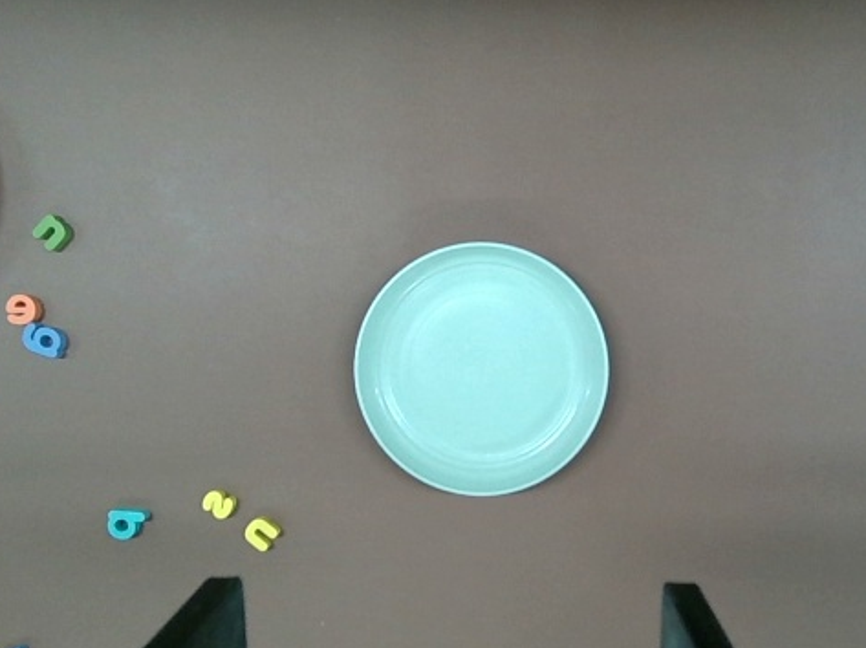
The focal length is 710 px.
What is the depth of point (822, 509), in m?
0.57
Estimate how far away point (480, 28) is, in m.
0.56
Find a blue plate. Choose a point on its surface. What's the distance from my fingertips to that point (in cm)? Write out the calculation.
Where the fingertips would meet: at (459, 597), depth ≈ 16.4 cm
Blue plate: at (478, 350), depth ≈ 57.3 cm
Forward = object depth - fingertip depth = 57.3 - 16.4 = 40.9 cm
Right of the fingertips ≈ -1.1 cm
Down from the fingertips ≈ -5.1 cm
Straight-line distance = sqrt(forward^2 + right^2 + down^2) = sqrt(40.9^2 + (-1.1)^2 + (-5.1)^2) = 41.2 cm
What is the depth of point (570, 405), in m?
0.57
